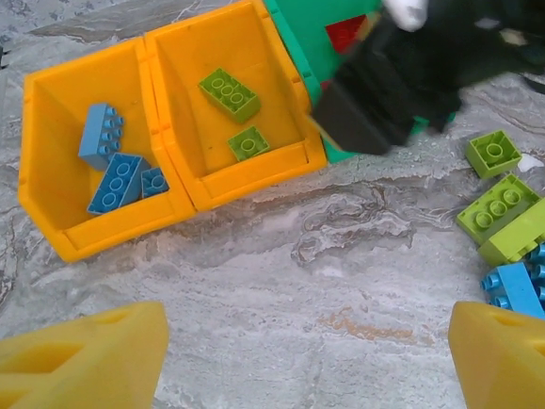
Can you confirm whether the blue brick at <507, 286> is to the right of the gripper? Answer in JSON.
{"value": true}

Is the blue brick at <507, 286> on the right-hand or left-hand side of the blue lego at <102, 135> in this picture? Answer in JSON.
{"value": "right"}

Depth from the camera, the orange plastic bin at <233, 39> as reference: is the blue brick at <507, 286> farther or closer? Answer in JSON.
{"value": "closer"}

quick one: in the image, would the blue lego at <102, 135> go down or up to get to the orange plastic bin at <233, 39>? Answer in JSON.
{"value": "up"}

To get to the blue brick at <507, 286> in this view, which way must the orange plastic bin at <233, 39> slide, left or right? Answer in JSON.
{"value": "right"}

